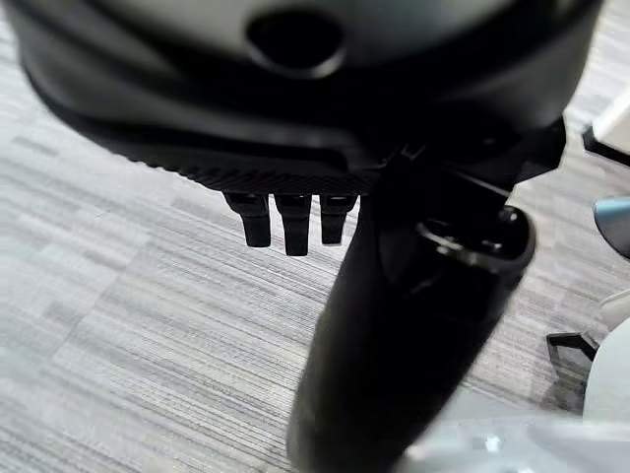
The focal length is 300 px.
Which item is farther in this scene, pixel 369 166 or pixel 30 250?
pixel 30 250

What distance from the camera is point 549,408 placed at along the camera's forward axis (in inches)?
24.15

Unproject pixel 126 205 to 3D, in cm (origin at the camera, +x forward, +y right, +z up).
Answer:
(72.2, -48.9, 10.3)

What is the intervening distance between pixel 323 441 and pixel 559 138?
0.101 metres

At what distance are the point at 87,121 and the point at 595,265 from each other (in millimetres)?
1040

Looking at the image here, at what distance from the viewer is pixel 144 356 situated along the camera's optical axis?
0.583 metres

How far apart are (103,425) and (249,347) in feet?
0.903

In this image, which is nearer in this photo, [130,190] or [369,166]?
[369,166]

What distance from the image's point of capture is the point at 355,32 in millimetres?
42

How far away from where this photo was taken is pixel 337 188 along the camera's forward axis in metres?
0.075

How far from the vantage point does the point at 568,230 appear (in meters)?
0.819

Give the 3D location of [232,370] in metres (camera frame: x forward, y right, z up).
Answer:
(0.588, -0.189, -0.240)

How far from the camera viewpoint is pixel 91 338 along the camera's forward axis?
58.7 centimetres

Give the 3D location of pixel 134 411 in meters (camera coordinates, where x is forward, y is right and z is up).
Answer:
(0.542, -0.353, -0.296)

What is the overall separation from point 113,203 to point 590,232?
125.0 centimetres

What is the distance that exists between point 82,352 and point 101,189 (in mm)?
389

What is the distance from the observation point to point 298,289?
2.197 feet

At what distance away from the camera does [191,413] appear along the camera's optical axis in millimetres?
550

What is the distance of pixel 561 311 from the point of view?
71.1cm

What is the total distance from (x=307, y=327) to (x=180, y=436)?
29.3 cm
